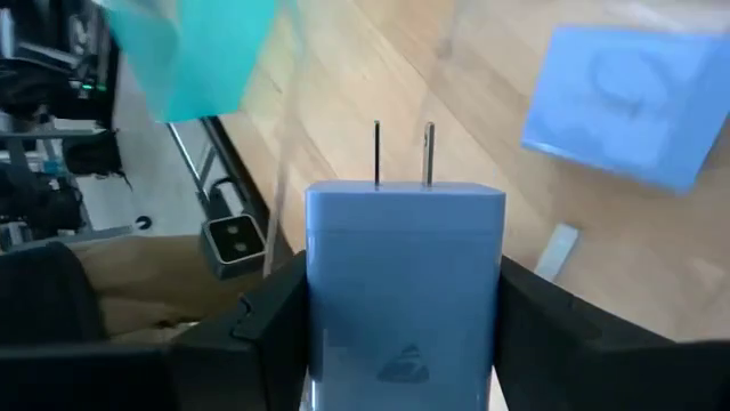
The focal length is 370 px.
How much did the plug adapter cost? Can't tell from the photo.
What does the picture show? A gripper holds a bluish plug adapter with two metal prongs above a wooden surface, with a blue block and a teal object nearby.
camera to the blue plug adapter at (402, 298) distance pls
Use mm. 80 mm.
